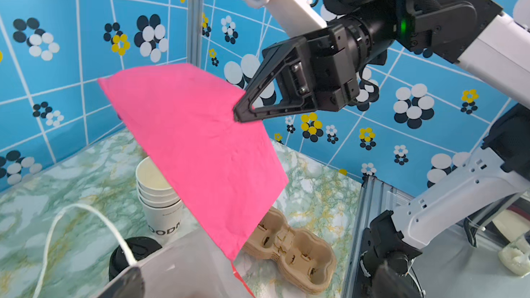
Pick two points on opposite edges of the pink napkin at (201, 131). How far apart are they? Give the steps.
Real size ≈ 17.2 cm
Opposite edges: (152, 66), (264, 214)
Size in the image = √((264 - 152)² + (214 - 66)²) = 186 px
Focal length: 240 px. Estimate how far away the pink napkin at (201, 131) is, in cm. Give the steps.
Distance from the camera = focal length · real size / size in the image = 240 · 17.2 / 186 = 22.2 cm
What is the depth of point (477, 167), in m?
0.375
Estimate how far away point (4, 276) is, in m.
0.407
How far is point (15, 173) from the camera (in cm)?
54.8
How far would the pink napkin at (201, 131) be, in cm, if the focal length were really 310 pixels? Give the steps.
Distance from the camera = focal length · real size / size in the image = 310 · 17.2 / 186 = 28.7 cm
